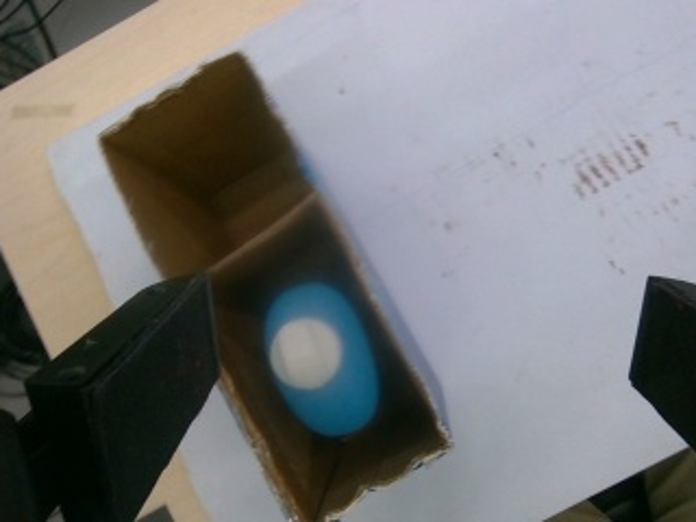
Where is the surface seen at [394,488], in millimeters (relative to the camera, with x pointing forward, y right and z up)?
(397, 40, -193)

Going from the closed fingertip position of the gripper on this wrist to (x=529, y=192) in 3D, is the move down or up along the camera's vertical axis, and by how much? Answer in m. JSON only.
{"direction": "up", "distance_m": 0.066}

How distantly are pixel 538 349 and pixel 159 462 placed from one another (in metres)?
0.368

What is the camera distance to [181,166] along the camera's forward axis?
1.164 feet

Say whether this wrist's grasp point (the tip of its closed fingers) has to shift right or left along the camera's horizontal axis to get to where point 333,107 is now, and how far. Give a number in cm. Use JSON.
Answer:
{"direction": "left", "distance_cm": 2.9}

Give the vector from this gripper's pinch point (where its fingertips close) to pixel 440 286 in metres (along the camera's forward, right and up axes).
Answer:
(0.292, 0.063, -0.015)

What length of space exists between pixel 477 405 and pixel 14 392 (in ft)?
4.041

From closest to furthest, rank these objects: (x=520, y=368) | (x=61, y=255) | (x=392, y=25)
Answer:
(x=520, y=368)
(x=392, y=25)
(x=61, y=255)

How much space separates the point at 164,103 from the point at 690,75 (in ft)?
1.395

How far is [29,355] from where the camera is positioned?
46.68 inches

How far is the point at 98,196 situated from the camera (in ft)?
1.498

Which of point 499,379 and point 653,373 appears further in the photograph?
point 499,379

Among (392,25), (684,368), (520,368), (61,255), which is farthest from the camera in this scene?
(61,255)

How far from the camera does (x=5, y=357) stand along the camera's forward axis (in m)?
1.190

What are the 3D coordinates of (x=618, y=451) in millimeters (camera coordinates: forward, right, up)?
(376, 225, -158)

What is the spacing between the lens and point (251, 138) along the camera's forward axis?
1.227 ft

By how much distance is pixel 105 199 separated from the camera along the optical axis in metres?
0.456

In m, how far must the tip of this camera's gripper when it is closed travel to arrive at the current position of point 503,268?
0.309

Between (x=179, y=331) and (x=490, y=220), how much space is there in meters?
0.357

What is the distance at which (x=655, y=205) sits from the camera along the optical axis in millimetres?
385

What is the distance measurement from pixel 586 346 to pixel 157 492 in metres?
0.408

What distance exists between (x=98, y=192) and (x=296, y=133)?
19.8 cm

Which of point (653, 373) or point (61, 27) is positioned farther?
point (61, 27)

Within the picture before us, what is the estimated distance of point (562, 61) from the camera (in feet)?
1.323

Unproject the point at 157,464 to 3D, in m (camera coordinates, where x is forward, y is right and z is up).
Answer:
(0.077, -0.030, -0.033)

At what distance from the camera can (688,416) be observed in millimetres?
79

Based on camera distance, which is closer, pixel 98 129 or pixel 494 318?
pixel 494 318
